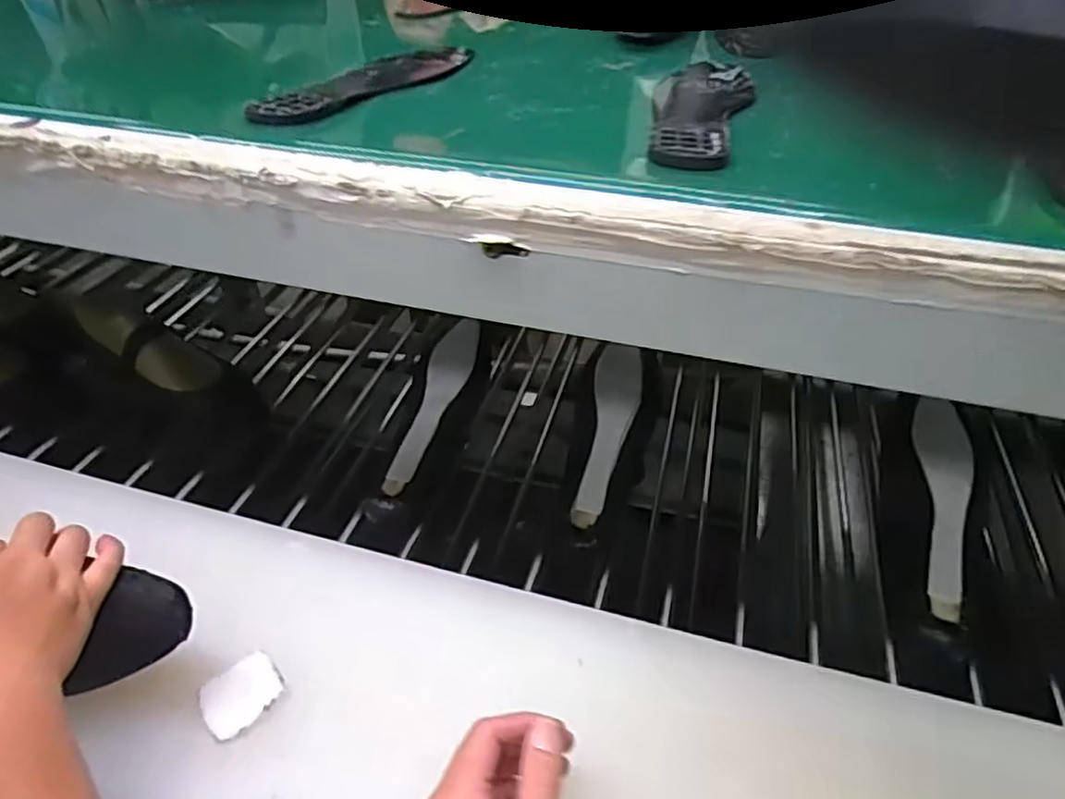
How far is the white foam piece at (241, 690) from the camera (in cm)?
49.2
